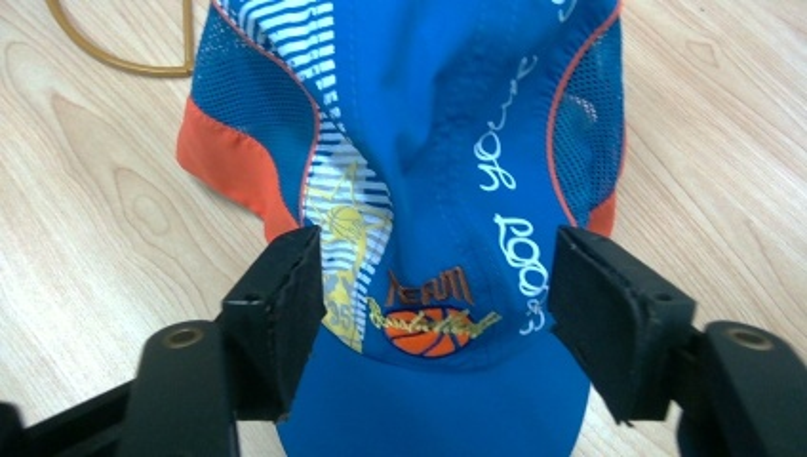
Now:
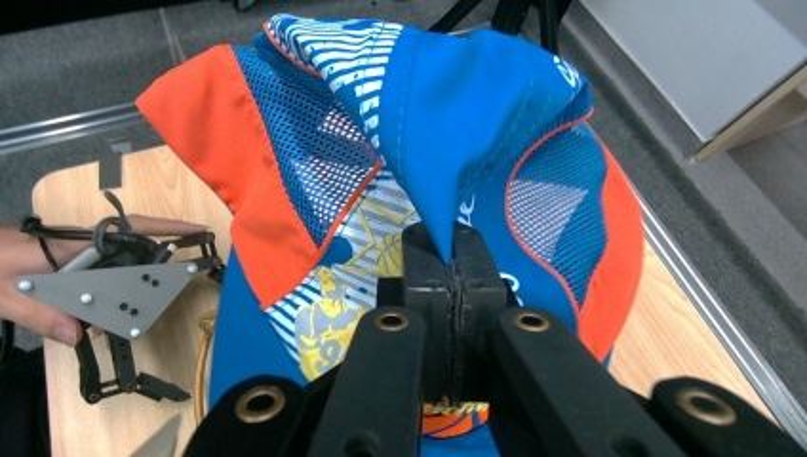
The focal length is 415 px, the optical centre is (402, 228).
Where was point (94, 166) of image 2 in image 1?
out of view
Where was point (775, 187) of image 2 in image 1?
out of view
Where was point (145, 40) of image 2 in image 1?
out of view
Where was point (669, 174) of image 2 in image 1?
out of view
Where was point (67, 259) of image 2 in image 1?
out of view
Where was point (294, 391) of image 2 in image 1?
on the gripper
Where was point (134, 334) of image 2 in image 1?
out of view
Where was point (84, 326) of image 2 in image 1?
out of view
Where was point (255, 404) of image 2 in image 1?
on the gripper
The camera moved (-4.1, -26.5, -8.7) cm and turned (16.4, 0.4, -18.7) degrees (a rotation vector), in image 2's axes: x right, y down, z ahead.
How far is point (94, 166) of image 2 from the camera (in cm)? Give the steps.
Match in image 1: out of view, so can't triangulate
Estimated depth ≈ 43.5 cm
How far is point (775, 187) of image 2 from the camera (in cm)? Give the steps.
Match in image 1: out of view, so can't triangulate
Estimated depth ≈ 132.9 cm
